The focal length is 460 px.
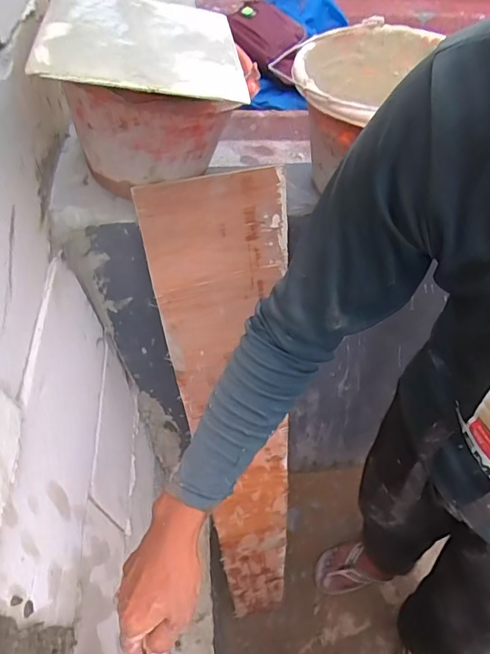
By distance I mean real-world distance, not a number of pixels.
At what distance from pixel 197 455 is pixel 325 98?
0.39 m

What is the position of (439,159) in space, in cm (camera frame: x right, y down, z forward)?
(10.6, -9.1, 25.0)

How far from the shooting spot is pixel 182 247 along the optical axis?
2.000 feet

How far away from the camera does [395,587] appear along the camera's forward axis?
4.042 feet

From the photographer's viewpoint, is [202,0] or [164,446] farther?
[202,0]

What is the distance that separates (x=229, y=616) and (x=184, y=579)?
906 mm

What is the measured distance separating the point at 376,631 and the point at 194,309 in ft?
3.43

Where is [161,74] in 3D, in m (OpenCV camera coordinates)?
(-0.073, -0.219, 0.401)

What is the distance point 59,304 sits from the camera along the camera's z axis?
1.945 feet

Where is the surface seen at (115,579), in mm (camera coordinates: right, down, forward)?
(-187, 364, 668)

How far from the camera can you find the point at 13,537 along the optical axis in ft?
1.36

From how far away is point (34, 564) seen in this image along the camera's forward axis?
1.454 feet

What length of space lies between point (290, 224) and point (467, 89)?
1.294ft

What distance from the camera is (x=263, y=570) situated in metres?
1.06

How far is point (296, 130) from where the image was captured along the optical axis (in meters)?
0.84

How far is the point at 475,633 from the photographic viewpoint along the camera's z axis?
68.7 centimetres

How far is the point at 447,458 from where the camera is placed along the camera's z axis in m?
0.55

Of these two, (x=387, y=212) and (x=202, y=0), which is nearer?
(x=387, y=212)

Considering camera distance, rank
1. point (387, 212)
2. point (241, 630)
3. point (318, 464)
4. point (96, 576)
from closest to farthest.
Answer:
point (387, 212) < point (96, 576) < point (241, 630) < point (318, 464)

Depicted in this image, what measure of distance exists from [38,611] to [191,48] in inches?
22.79

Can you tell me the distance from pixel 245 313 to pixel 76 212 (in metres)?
0.26

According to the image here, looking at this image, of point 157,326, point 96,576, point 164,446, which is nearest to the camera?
point 96,576
